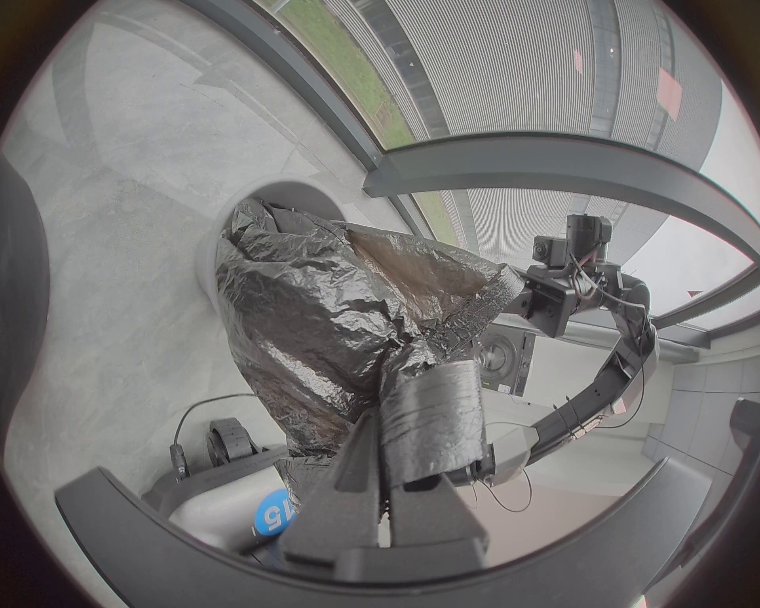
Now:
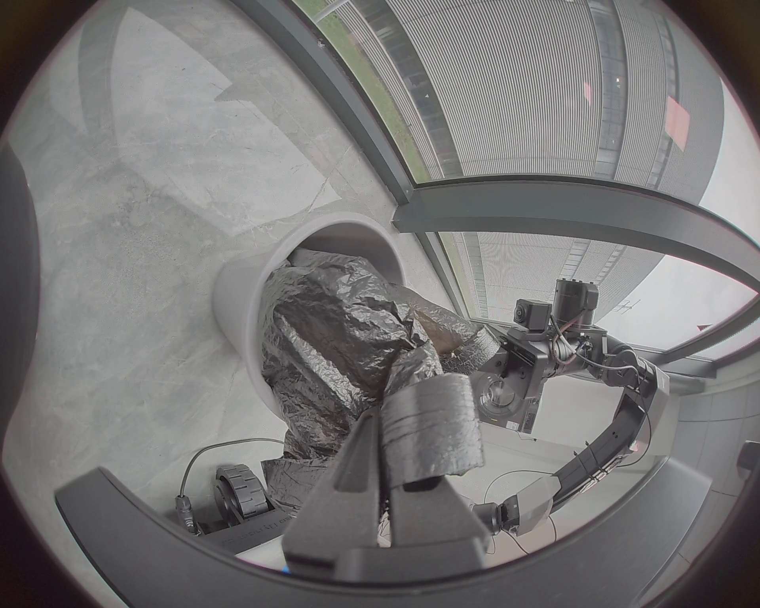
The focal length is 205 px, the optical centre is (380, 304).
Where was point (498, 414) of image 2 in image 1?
[490, 377]
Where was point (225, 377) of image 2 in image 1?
[211, 335]
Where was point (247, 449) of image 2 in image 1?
[236, 404]
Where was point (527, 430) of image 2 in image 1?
[519, 393]
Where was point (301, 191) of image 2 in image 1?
[267, 166]
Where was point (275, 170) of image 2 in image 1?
[242, 150]
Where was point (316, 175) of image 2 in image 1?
[281, 150]
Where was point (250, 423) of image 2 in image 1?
[237, 379]
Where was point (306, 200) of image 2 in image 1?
[273, 173]
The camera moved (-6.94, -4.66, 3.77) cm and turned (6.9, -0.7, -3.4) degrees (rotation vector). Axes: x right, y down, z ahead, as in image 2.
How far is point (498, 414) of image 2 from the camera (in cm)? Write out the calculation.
In image 1: (490, 377)
Lens distortion: too large to triangulate
Depth ≈ 139.7 cm
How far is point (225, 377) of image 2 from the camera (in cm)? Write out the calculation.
In image 1: (211, 335)
Lens distortion: too large to triangulate
Depth ≈ 30.5 cm
